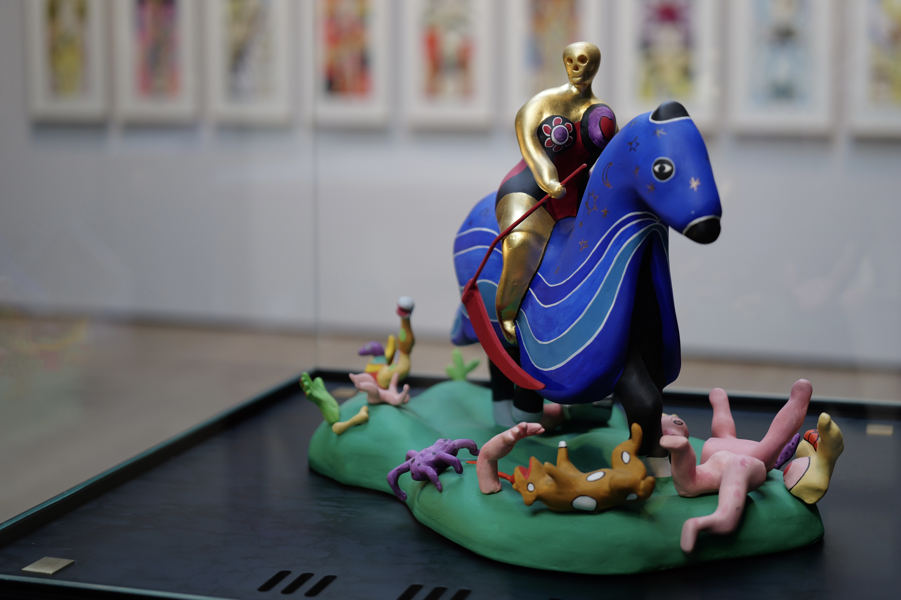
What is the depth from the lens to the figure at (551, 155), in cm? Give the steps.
Edges: (588, 42), (509, 341)
Physical size across the view: about 34.9 cm
Apparent size = sqrt((588 - 509)^2 + (341 - 42)^2) = 309 px
Focal length: about 1070 px
Depth = focal length * physical size / apparent size = 1070 * 34.9 / 309 = 120.9 cm
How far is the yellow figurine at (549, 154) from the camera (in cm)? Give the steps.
Edges: (589, 43), (510, 341)
Physical size across the view: about 34.8 cm
Apparent size = sqrt((589 - 510)^2 + (341 - 43)^2) = 308 px
Depth = focal length * physical size / apparent size = 1070 * 34.8 / 308 = 120.9 cm
